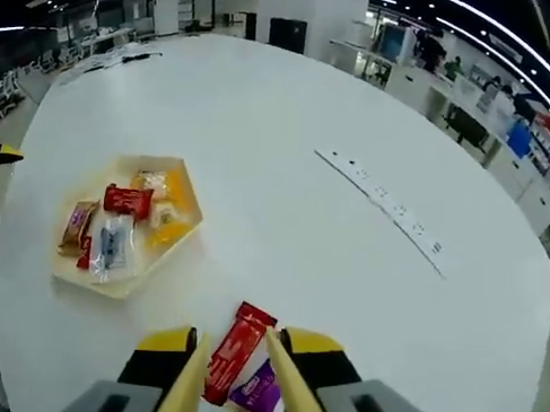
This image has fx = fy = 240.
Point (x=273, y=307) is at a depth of 21.6 cm.
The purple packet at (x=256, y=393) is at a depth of 14.7 cm.
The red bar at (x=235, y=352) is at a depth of 17.1 cm.
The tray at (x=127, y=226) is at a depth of 22.9 cm.
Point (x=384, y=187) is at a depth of 36.9 cm.
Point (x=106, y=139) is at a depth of 36.9 cm.
